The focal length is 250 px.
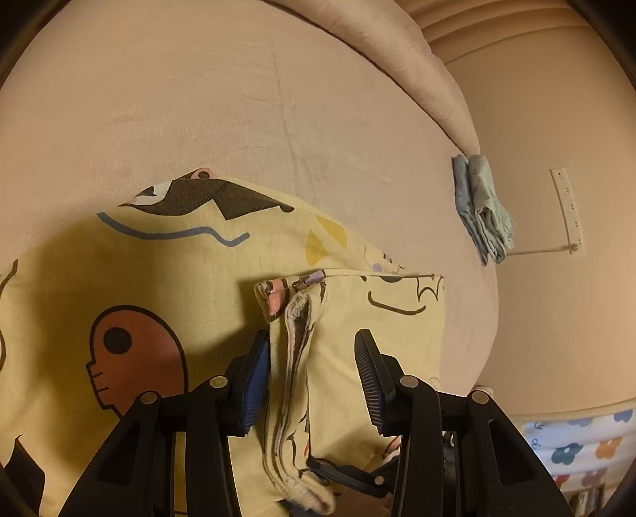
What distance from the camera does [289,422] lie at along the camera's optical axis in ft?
0.365

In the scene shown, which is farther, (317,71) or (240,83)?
(317,71)

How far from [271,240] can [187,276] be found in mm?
50

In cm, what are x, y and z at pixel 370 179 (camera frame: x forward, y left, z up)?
(21.1, -4.9, 8.3)

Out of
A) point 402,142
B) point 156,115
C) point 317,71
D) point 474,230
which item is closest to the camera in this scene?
point 156,115

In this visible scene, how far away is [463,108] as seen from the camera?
0.500 metres

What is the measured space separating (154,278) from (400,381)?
108 millimetres

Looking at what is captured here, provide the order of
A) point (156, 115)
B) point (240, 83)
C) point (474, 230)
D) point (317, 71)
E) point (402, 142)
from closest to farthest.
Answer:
point (156, 115) → point (240, 83) → point (317, 71) → point (402, 142) → point (474, 230)

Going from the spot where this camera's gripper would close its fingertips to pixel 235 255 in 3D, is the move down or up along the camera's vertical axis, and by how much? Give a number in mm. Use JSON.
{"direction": "up", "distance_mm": 42}

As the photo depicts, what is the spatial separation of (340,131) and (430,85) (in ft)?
1.303

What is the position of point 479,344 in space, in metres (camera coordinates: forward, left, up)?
(0.444, -0.367, -0.167)

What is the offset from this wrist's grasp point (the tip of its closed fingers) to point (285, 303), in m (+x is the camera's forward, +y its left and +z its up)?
(-0.016, 0.015, 0.019)

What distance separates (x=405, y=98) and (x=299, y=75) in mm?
315

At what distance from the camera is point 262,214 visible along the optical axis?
0.406ft

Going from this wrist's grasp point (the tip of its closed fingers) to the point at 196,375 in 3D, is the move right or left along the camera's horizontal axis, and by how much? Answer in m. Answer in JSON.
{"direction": "left", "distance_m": 0.058}

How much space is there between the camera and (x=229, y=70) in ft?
0.393

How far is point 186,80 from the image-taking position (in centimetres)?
9.9

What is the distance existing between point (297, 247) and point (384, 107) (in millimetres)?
274

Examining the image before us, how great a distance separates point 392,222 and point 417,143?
212 millimetres

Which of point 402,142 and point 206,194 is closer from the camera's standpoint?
point 206,194

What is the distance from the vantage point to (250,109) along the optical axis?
13.5 centimetres

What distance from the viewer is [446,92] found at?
1.334 ft

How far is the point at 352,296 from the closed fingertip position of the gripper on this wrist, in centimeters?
3.8

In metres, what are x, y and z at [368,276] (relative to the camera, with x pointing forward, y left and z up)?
(0.168, -0.036, -0.005)

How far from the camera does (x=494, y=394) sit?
0.925 metres

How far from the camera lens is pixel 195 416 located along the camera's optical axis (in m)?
0.057
